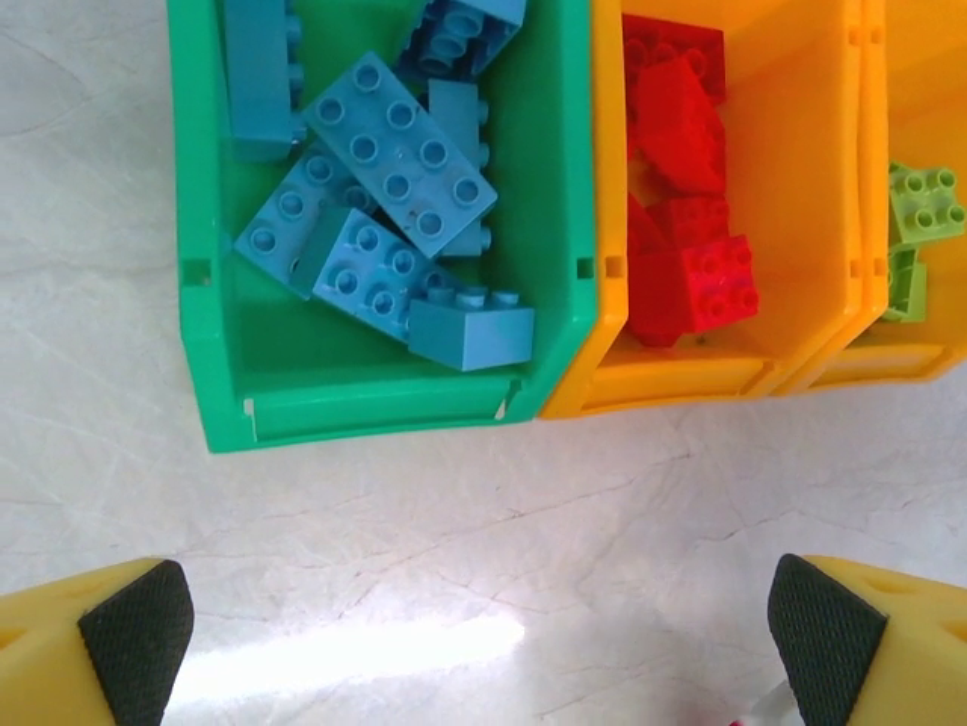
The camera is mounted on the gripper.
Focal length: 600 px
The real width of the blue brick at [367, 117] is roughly 3.1 centimeters.
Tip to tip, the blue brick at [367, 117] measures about 6.3 centimeters.
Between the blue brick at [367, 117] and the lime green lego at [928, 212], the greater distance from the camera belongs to the lime green lego.
